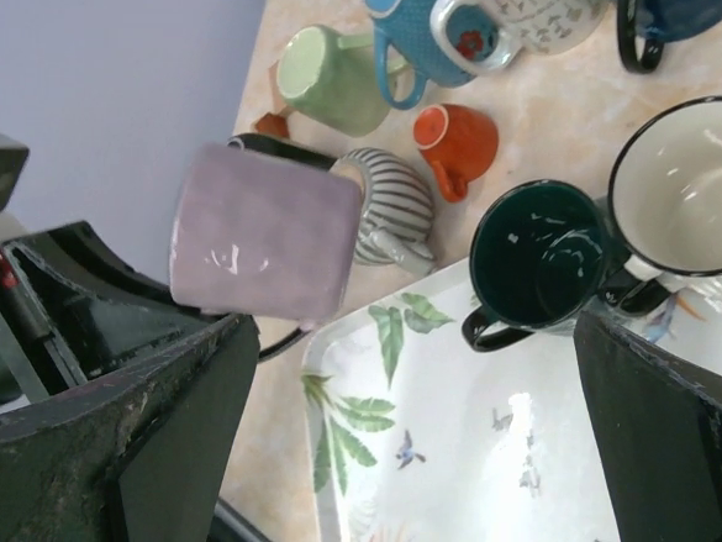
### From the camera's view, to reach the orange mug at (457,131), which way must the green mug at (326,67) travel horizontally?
Right

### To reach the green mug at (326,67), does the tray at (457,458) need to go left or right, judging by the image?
Left

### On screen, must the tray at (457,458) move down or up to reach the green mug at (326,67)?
Up

